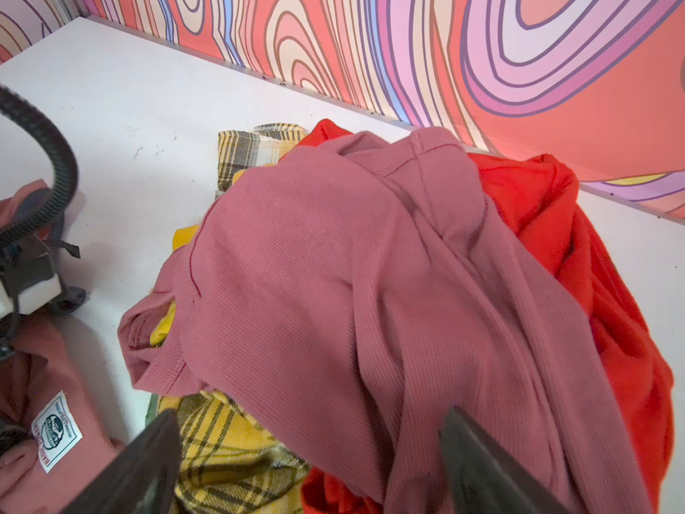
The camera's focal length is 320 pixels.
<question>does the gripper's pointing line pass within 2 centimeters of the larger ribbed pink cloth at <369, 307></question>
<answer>no</answer>
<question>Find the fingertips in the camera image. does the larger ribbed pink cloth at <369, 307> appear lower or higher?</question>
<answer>higher</answer>
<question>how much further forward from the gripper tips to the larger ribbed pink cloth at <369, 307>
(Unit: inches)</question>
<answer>approx. 2.2 inches</answer>
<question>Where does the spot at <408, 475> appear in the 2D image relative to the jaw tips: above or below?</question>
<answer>below</answer>
